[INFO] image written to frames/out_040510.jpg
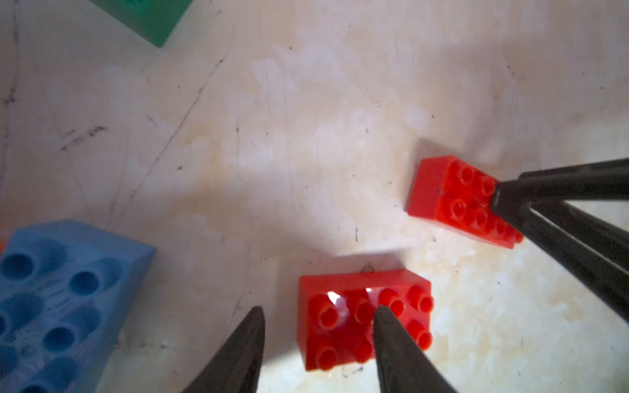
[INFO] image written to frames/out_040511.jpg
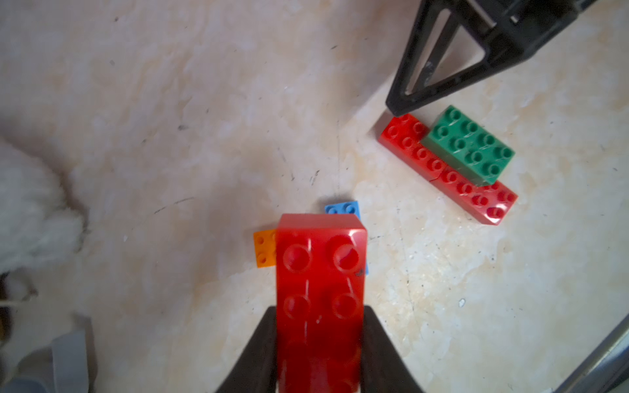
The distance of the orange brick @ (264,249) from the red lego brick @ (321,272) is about 14 centimeters.
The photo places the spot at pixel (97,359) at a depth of 23 centimeters.
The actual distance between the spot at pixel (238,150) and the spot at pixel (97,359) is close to 25 centimeters.
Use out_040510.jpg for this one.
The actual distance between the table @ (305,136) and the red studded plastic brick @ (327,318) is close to 8 centimeters.
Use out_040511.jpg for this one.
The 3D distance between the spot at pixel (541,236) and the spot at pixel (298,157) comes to 24 centimeters.
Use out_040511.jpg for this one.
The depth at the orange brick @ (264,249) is 20 centimeters.
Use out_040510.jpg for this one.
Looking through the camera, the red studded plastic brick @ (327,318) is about 9 centimeters away.
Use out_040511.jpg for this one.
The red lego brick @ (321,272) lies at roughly 7 centimeters from the camera.
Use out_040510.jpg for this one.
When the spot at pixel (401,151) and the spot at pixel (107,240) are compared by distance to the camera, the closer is the spot at pixel (107,240).
